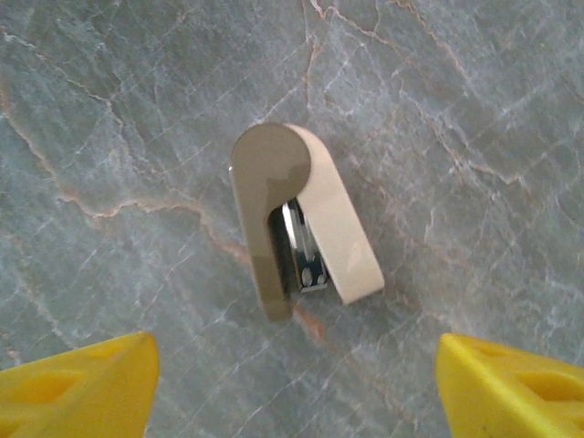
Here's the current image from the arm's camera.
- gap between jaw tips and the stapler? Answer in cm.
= 3.9
